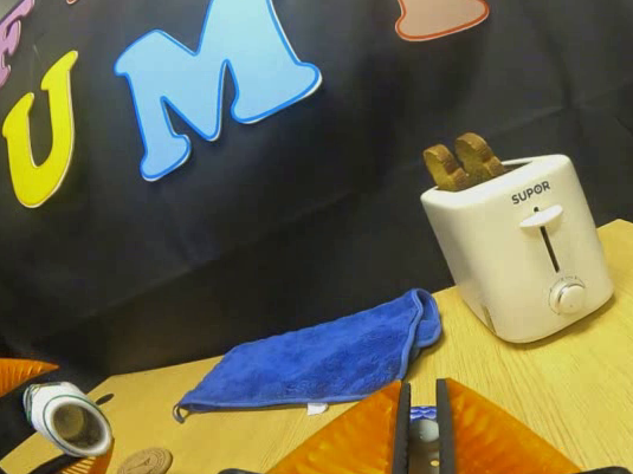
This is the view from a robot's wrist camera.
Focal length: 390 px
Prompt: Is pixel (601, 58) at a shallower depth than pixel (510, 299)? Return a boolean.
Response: False

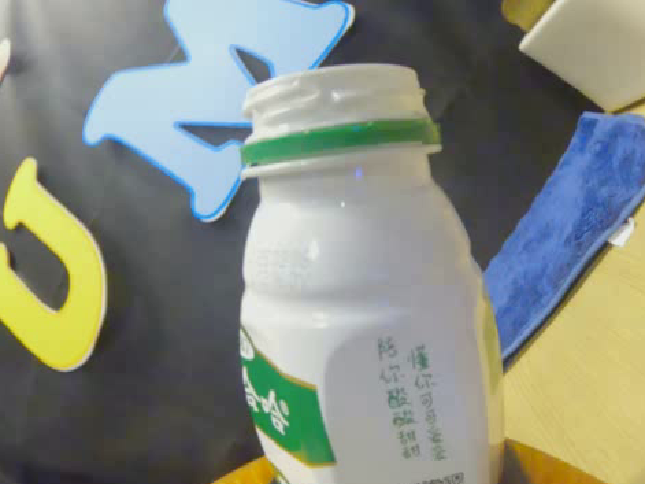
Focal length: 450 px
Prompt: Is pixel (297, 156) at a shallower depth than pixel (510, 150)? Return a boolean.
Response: True

